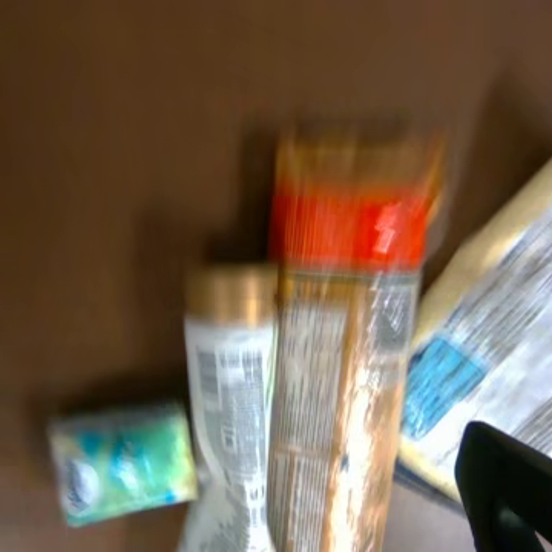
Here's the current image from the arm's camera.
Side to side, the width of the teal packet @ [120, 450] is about 0.074 m.
